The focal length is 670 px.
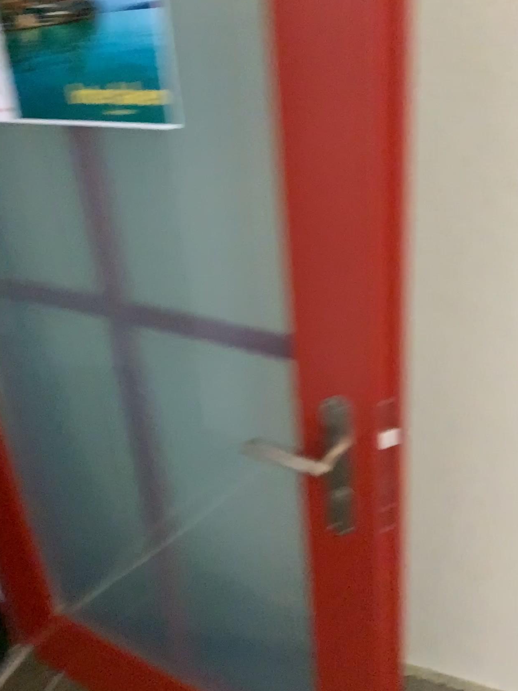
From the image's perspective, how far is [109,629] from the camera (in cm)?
163

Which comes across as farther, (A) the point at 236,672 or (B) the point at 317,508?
(A) the point at 236,672

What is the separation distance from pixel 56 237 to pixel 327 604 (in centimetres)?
74

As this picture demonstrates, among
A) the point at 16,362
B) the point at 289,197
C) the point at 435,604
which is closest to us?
the point at 289,197

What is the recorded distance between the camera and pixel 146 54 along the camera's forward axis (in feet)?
2.84

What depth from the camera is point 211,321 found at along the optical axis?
1.01 meters

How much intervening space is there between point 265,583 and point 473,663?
0.71 metres

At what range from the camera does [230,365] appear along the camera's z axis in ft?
3.72

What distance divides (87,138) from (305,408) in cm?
54

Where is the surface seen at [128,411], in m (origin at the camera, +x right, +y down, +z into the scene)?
(-0.23, 0.12, 1.20)

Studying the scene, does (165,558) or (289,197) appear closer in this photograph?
(289,197)

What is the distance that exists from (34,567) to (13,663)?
13.6 inches

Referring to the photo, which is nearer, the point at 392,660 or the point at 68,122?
the point at 68,122

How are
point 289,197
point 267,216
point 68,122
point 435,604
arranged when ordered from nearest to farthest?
point 289,197 < point 68,122 < point 267,216 < point 435,604

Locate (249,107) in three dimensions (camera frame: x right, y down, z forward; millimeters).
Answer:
(-17, -416, 1148)

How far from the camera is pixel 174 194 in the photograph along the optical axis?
4.55 ft

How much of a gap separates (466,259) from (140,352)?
60cm

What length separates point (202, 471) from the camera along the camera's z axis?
3.94 ft

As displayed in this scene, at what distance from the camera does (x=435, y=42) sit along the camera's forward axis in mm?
1001

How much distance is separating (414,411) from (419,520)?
285 mm

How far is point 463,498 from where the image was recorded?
1395mm

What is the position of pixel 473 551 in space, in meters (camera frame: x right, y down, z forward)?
(0.46, 0.45, 1.45)

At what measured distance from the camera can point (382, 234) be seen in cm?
74
